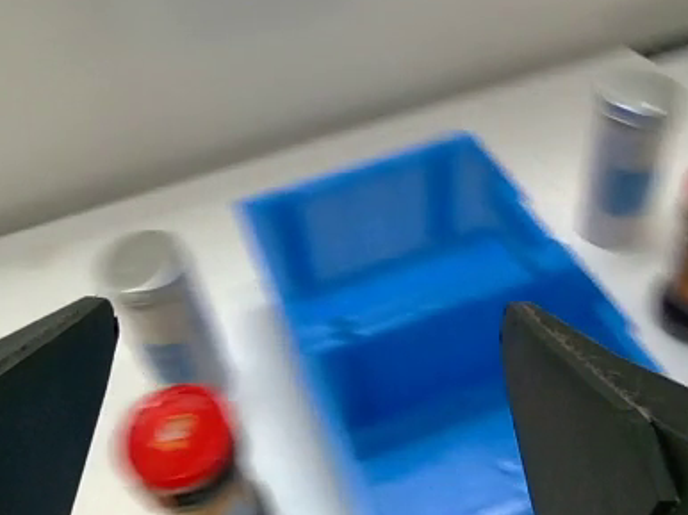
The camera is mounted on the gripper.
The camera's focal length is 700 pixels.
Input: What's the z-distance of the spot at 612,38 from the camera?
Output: About 84.4 centimetres from the camera.
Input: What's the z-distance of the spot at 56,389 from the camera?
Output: About 12.0 centimetres from the camera.
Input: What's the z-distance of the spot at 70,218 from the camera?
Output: About 73.3 centimetres from the camera.
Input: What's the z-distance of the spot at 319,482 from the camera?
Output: About 51.0 centimetres from the camera.
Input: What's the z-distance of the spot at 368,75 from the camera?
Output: About 76.4 centimetres from the camera.
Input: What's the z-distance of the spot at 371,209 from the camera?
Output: About 59.5 centimetres from the camera.
